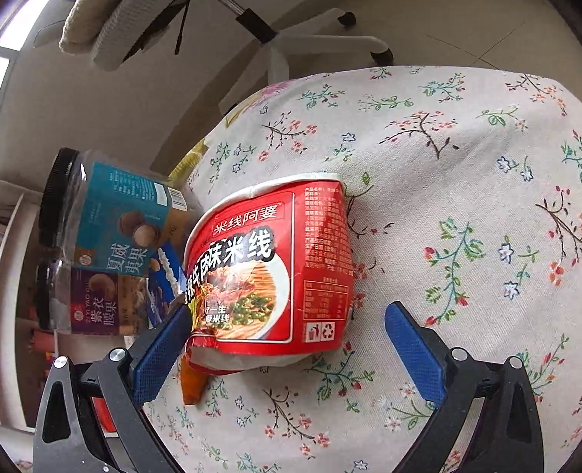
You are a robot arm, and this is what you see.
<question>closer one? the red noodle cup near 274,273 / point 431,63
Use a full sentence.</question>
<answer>Weighing the red noodle cup near 274,273 against point 431,63 for camera distance, the nearer is the red noodle cup near 274,273.</answer>
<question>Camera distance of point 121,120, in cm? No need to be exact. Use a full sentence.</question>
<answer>The z-distance from the camera to point 121,120 is 73 centimeters.</answer>
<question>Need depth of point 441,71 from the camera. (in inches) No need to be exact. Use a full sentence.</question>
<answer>From where the picture was taken, point 441,71 is about 6 inches away.</answer>
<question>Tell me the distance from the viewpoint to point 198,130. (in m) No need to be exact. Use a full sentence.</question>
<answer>From where the picture was taken, point 198,130 is about 0.91 meters away.</answer>
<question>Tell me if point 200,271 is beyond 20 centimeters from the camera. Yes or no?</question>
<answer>no</answer>
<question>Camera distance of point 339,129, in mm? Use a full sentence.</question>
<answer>Point 339,129 has a depth from the camera of 152 millimeters.</answer>
